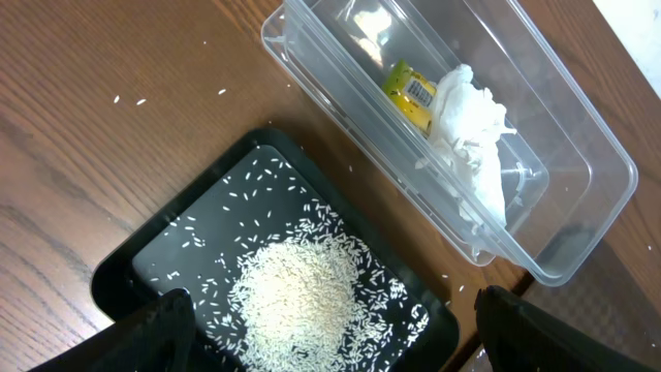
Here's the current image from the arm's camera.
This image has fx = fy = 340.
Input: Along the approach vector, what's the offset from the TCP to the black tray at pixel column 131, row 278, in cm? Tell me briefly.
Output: Close to 14.4 centimetres.
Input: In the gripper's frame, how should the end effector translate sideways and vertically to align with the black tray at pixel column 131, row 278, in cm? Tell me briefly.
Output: It's 16.7 centimetres left and 11.8 centimetres down.
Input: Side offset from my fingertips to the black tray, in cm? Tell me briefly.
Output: Around 16.7 centimetres left.
